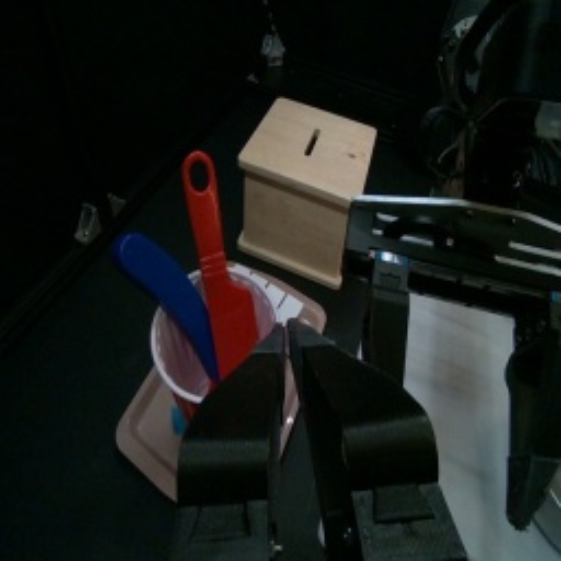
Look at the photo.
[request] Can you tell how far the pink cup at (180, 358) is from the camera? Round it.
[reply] 30 cm.
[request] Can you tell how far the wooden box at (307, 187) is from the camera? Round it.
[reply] 39 cm.
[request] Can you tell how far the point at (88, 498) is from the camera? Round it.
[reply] 30 cm.
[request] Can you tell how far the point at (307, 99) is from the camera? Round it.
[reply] 79 cm.
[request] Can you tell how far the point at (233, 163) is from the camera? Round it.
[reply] 60 cm.
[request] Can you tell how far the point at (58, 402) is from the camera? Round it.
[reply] 34 cm.
